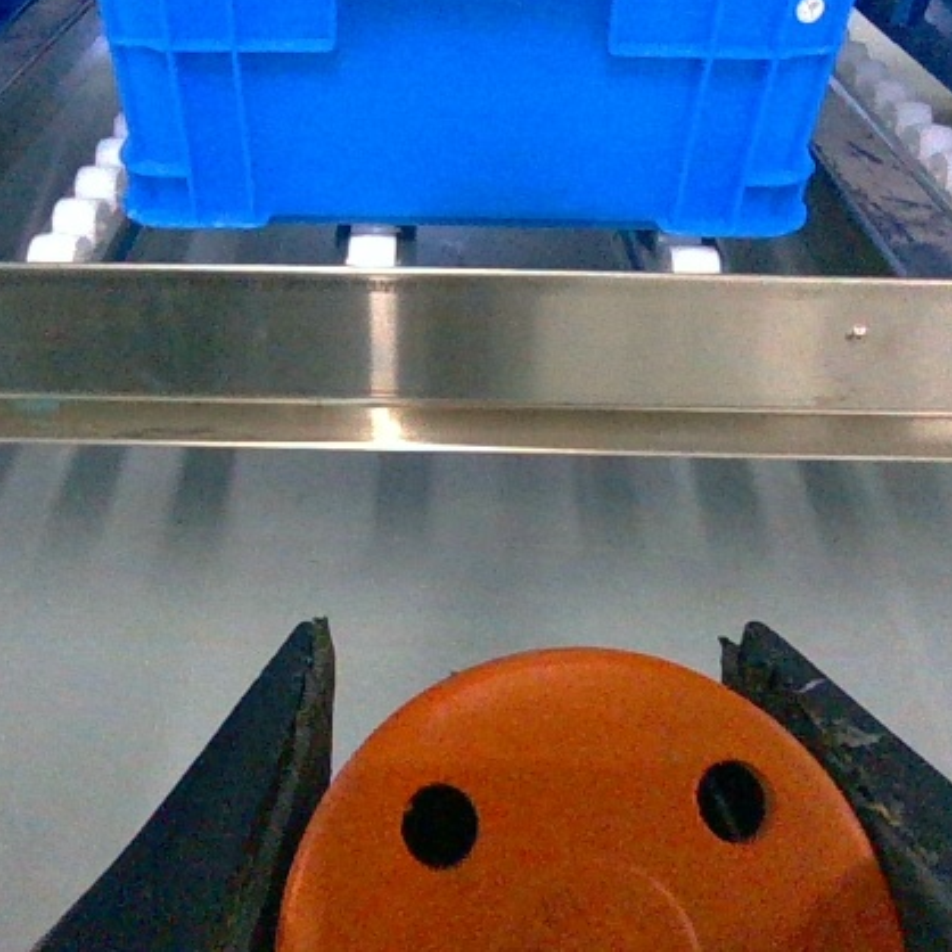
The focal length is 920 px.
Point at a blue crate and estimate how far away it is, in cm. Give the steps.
Pixel: (354, 39)
Edges: (112, 47), (839, 47)
Size in the image = 839 - 112 = 727 px
True size ≈ 28.5 cm
Depth = focal length · true size / size in the image = 920 · 28.5 / 727 = 36.1 cm
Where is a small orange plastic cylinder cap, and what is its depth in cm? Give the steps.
Pixel: (581, 798)
Edges: (324, 800), (843, 800)
Size in the image = 843 - 324 = 519 px
True size ≈ 4.0 cm
Depth = focal length · true size / size in the image = 920 · 4.0 / 519 = 7.1 cm
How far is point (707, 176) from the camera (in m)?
0.39
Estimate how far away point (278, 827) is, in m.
0.07
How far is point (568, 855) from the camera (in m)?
0.07
